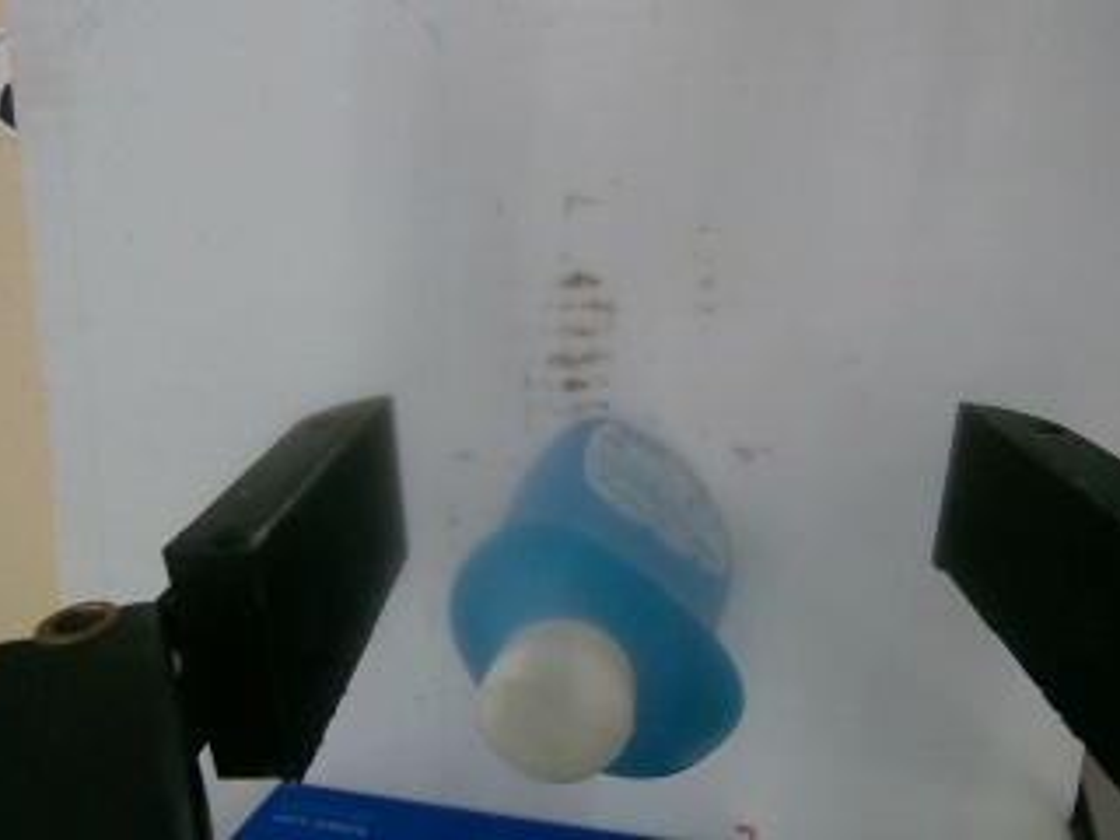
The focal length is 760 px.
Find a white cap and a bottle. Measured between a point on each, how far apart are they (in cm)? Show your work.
White cap: at (554, 694), depth ≈ 15.1 cm
Bottle: at (593, 586), depth ≈ 17.8 cm
Difference across the image ≈ 1.8 cm
Depth difference = 17.8 − 15.1 = 2.7 cm
Straight-line distance = √(difference across the image² + depth difference²) = √(1.8² + 2.7²) = 3.2 cm
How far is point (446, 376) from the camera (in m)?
0.344
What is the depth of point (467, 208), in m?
0.331
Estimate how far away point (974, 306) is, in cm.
31.1
